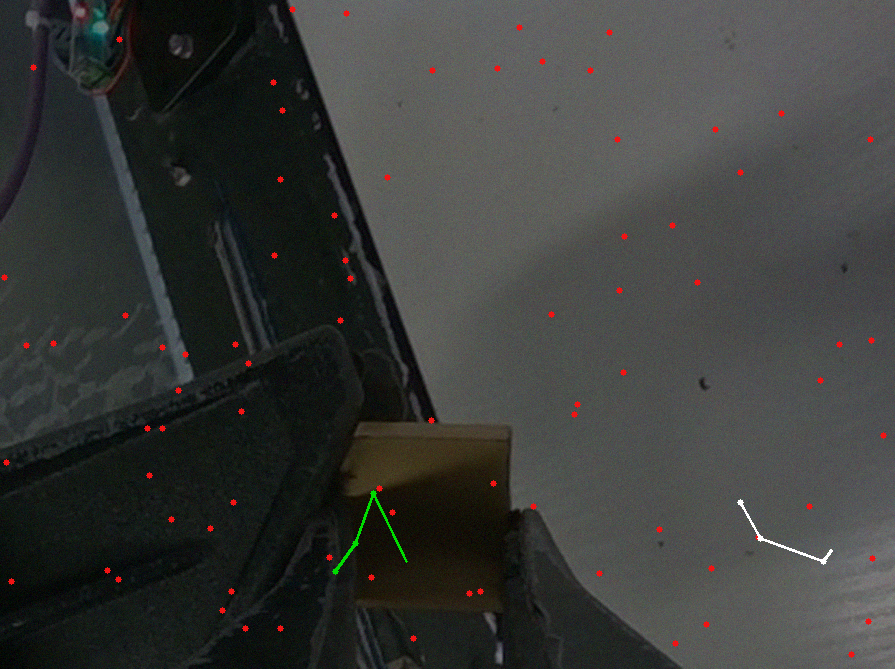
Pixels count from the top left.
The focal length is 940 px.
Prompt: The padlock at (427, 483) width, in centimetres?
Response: 2.5

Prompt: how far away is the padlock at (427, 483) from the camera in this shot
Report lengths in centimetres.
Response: 14.2

